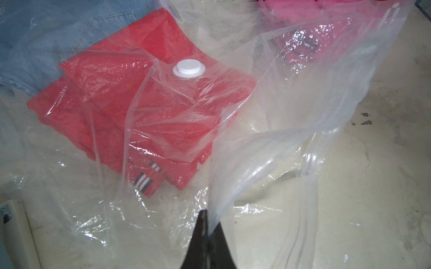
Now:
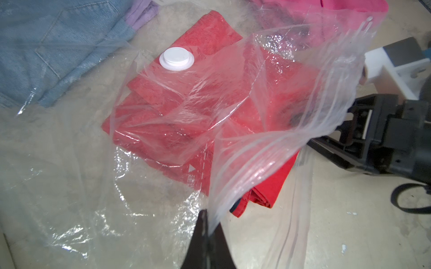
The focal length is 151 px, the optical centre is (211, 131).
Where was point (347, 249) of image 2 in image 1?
[349, 259]
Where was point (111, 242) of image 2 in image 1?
[126, 233]
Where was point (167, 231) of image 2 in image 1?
[175, 225]
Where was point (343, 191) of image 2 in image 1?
[347, 202]
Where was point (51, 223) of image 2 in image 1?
[75, 212]
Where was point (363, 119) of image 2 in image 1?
moved
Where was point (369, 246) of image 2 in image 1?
[371, 257]
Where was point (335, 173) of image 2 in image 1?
[340, 183]
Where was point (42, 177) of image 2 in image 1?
[68, 170]
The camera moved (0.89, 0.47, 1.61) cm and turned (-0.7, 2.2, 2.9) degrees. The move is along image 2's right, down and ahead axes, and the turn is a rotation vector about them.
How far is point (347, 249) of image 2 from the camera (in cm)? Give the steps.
Same point in image 1: (349, 259)
Lens distortion: small, but non-square pixels can throw off triangulation
Estimated depth ≈ 21.5 cm
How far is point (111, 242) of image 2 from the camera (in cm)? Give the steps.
Same point in image 1: (126, 233)
Lens distortion: small, but non-square pixels can throw off triangulation
Estimated depth ≈ 19.9 cm
